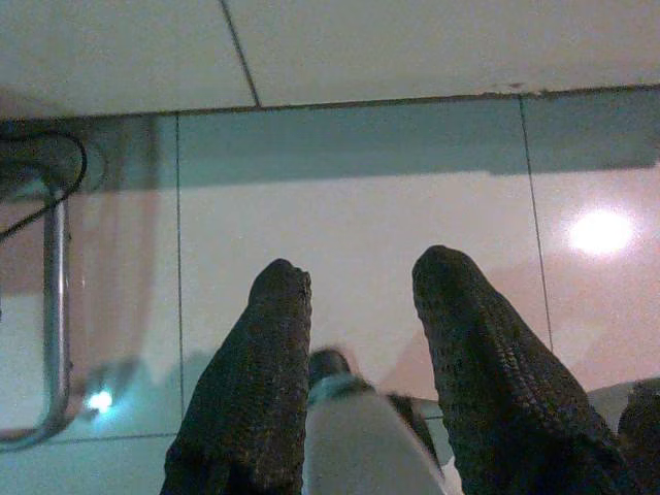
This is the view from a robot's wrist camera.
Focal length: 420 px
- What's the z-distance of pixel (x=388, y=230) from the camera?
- 64.6 centimeters
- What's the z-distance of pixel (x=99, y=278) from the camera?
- 62.9 centimeters
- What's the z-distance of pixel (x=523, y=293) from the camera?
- 63.7 centimeters
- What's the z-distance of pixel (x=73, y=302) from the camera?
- 62.9 centimeters
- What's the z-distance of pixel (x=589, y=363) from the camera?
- 61.4 centimeters
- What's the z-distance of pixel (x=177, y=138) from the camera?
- 64.6 centimeters
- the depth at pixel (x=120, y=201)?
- 65.0 centimeters
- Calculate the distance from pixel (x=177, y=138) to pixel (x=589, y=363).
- 71.4 centimeters
